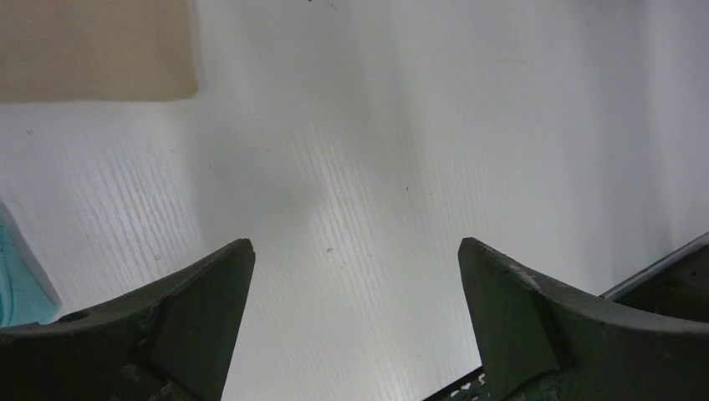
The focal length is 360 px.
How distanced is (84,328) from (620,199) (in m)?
0.413

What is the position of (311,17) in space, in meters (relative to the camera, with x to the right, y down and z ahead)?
(-0.029, -0.111, 0.217)

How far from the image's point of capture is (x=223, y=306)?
0.116 m

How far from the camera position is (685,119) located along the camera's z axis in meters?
0.365

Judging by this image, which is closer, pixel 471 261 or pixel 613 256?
pixel 471 261

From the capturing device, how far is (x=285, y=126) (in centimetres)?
22.0

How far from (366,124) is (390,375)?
0.621ft

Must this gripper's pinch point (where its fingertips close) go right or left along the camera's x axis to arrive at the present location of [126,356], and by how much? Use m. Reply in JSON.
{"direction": "left", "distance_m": 0.042}

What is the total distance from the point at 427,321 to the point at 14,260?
0.833 feet

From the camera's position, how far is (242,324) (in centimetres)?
22.8

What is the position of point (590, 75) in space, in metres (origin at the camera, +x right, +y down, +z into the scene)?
(0.198, -0.109, 0.308)

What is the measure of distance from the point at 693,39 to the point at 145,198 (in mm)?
495

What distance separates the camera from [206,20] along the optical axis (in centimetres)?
19.7

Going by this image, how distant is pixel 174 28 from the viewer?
17.9 cm

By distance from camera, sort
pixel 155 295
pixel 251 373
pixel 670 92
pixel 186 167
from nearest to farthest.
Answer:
pixel 155 295 → pixel 186 167 → pixel 251 373 → pixel 670 92

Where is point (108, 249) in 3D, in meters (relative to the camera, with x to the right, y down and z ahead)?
(-0.137, 0.026, 0.195)

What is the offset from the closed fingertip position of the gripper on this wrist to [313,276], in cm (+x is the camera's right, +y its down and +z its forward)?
(-2.9, 3.1, 9.2)

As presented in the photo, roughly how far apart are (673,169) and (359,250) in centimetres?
35.1

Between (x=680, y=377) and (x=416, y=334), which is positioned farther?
(x=416, y=334)

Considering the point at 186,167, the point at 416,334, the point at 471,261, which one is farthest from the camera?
the point at 416,334

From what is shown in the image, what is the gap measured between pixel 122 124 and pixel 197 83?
0.045 metres

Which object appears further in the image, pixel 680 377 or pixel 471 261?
pixel 471 261

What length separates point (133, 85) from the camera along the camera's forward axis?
0.180 metres

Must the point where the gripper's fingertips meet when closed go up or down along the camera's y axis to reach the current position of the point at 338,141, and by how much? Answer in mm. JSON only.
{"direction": "up", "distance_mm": 58}

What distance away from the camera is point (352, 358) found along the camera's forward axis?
26.1 cm

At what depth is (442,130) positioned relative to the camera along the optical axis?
10.30 inches

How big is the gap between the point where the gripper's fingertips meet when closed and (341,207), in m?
0.094
